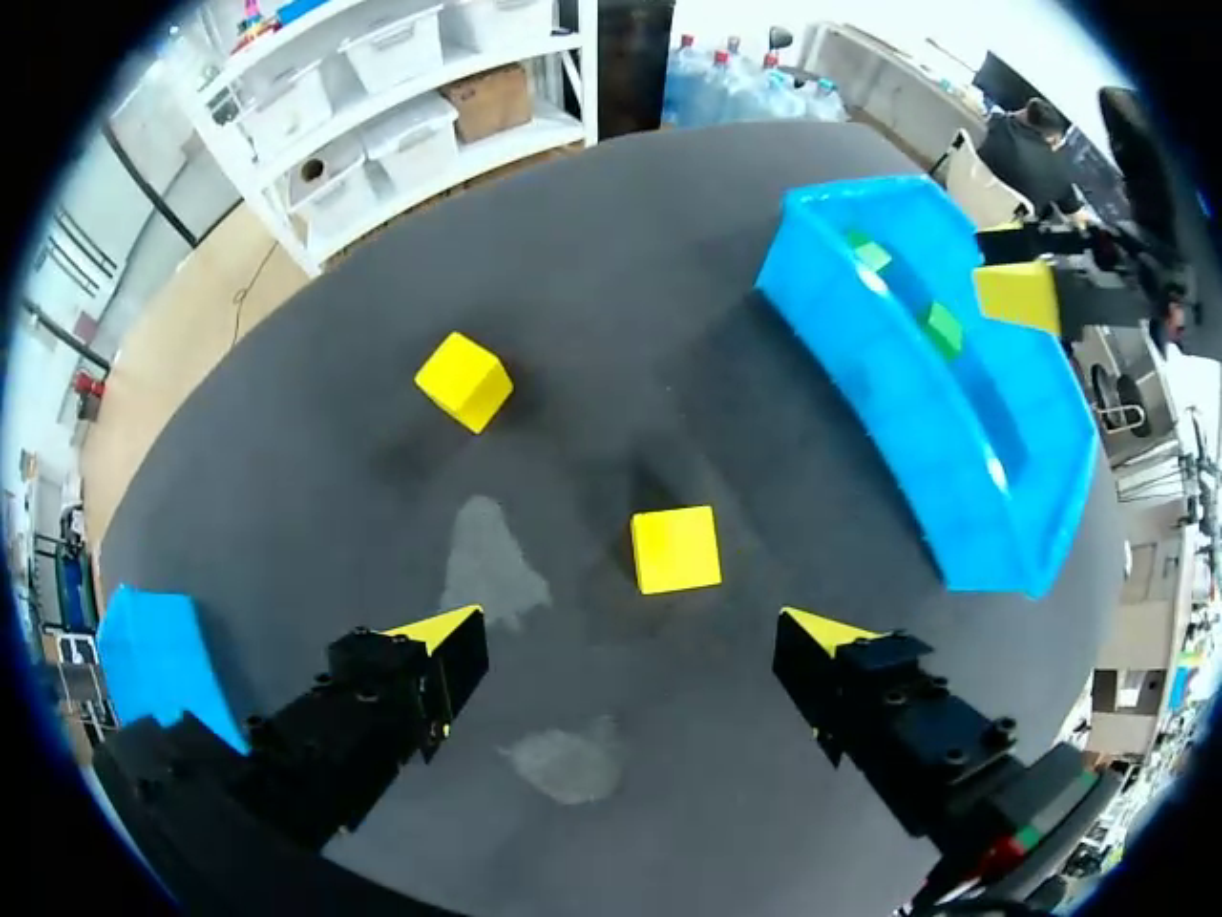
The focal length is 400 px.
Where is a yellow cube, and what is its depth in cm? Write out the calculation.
Position in the image: (678, 547)
Edges: (635, 555), (716, 545)
Span in pixels = sqrt((716 - 635)^2 + (555 - 545)^2) = 82 px
Physical span: about 3.1 cm
Distance from the camera = focal length * physical span / span in pixels = 400 * 3.1 / 82 = 15.1 cm
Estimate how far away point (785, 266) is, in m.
0.180
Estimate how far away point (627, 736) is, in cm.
15.5
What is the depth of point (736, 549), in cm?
17.9
